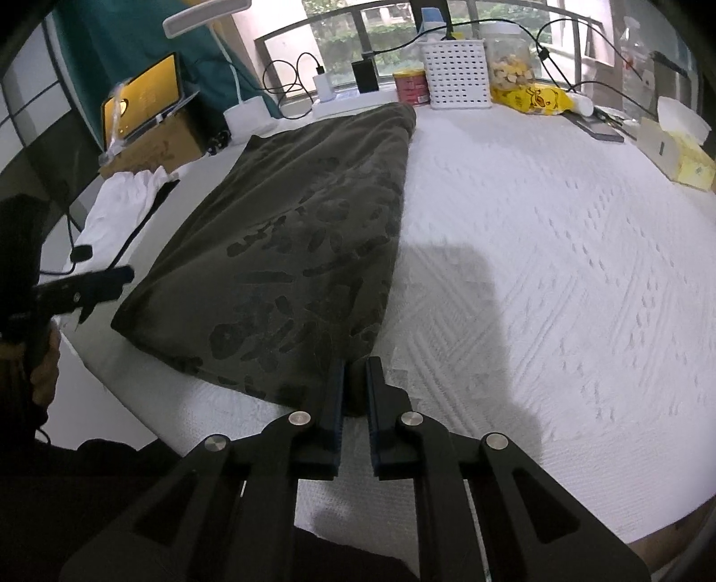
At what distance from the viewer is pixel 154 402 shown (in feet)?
0.50

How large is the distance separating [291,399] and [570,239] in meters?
0.20

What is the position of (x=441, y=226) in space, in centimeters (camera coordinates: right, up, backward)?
(6.1, 4.6, -18.5)

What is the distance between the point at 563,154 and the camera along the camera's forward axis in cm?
20.4

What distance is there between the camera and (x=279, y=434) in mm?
71

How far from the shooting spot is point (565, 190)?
17.4 cm

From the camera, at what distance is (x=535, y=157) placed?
21.1cm

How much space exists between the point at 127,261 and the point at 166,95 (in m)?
0.39

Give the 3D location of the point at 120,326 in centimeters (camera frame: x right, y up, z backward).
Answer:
(-20.5, -3.0, -17.6)

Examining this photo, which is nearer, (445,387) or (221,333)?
(445,387)

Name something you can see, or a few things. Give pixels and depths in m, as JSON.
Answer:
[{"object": "white basket", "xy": [457, 76], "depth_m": 0.291}]

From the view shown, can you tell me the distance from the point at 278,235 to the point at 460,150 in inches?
8.07

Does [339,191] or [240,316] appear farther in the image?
[339,191]

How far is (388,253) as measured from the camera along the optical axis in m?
0.17

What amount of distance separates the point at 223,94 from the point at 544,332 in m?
0.69

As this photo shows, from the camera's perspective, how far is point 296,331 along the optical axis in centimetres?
15.2

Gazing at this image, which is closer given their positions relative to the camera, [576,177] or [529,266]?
[529,266]

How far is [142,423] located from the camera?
0.471 ft
